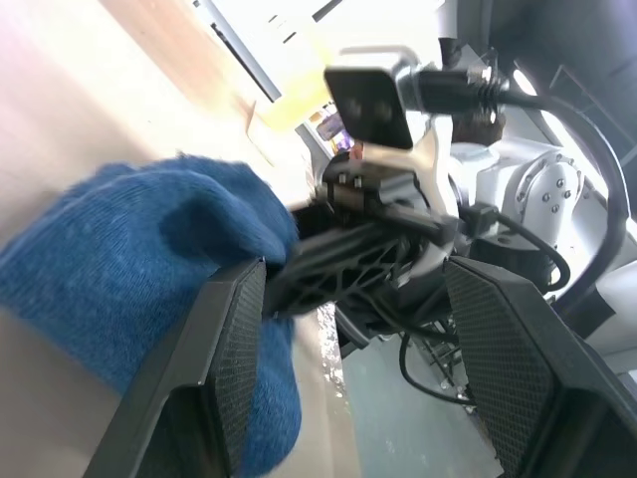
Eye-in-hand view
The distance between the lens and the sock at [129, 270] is 8.6 cm.
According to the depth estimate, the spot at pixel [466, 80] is 13.3 cm from the camera.
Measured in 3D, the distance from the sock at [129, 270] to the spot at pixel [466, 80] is 12.0 cm.
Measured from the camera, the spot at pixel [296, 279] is 13.5 cm away.
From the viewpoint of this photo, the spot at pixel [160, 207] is 9.5 cm away.
